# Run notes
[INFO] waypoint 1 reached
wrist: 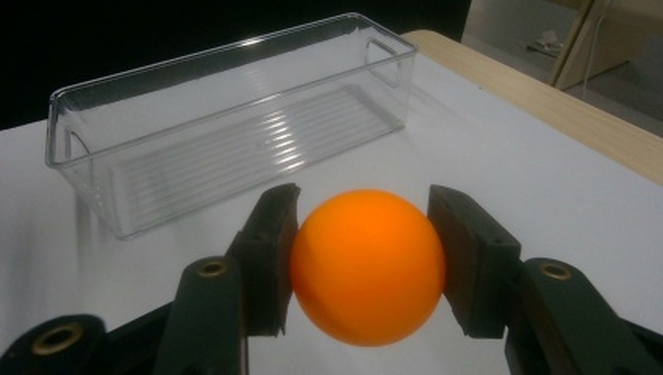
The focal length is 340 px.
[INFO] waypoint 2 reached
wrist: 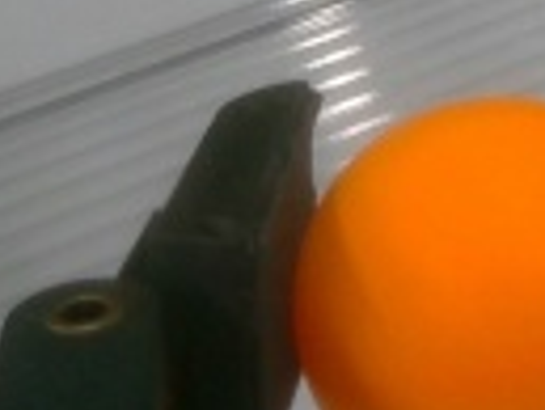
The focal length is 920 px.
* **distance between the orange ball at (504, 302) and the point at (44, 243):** 15.8 cm
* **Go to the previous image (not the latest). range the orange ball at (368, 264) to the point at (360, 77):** 20.4 cm
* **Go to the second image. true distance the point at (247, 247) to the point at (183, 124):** 13.7 cm
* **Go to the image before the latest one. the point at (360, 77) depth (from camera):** 24.8 cm
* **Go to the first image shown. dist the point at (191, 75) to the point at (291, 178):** 12.0 cm
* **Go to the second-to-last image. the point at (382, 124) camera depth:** 29.5 cm
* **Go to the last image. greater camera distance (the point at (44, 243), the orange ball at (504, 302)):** the point at (44, 243)
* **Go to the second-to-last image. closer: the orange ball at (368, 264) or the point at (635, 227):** the orange ball at (368, 264)
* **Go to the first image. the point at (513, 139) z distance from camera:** 29.5 cm
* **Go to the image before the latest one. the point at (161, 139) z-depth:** 20.7 cm
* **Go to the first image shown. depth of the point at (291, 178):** 27.3 cm
